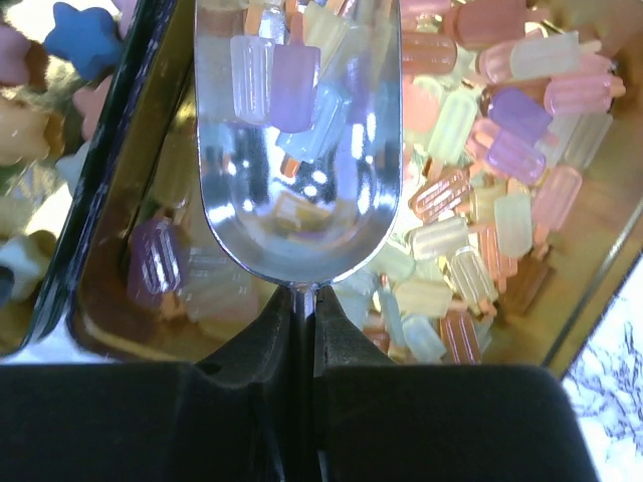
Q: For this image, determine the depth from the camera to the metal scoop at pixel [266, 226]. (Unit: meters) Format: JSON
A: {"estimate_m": 0.115}
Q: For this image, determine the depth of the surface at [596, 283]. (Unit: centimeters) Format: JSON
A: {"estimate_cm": 14.9}
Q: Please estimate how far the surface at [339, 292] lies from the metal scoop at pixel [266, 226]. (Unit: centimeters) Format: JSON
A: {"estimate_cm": 6.6}
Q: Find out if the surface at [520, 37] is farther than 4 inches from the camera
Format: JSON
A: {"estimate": true}
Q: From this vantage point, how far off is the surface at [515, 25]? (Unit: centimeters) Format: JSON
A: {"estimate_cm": 15.0}
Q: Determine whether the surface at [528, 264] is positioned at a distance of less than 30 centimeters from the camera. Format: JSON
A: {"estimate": true}
